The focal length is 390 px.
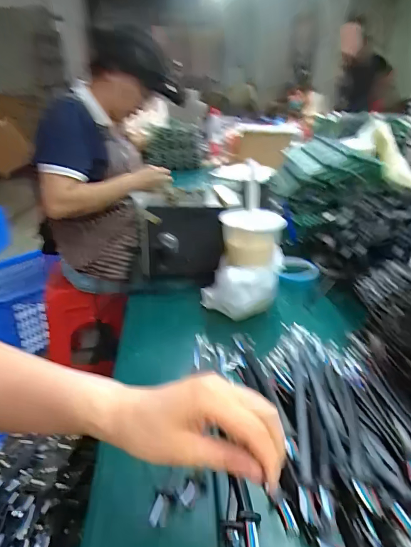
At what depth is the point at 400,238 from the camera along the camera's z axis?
57.8 cm

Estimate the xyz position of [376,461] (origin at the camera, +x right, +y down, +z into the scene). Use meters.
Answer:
(0.141, 0.155, 0.320)

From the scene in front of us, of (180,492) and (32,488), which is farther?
(32,488)

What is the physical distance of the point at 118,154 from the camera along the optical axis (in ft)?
3.596

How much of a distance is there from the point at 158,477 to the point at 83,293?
0.941 m

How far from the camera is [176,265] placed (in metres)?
0.681

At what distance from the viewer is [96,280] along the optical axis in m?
1.144

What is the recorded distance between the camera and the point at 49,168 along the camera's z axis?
91.9cm

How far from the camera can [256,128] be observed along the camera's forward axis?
1.565m

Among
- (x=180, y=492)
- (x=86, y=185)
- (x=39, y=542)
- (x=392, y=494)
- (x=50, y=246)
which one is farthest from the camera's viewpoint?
(x=50, y=246)

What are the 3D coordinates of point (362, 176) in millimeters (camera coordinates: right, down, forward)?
(325, -202, 802)

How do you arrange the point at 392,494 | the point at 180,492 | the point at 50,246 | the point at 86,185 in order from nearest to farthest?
the point at 392,494, the point at 180,492, the point at 86,185, the point at 50,246

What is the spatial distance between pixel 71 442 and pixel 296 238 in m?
0.589

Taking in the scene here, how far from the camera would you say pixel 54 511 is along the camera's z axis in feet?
2.160

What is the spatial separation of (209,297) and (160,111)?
132.4 cm

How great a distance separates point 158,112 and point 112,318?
95.6cm

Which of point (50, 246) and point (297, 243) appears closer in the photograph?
point (297, 243)

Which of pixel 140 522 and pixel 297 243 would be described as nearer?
pixel 140 522

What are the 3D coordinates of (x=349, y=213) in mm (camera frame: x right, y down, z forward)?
(249, -104, 669)

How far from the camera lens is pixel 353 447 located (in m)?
0.335

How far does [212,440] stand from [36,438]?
65.5cm

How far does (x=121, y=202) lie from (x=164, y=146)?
451 mm

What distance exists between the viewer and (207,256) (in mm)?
663
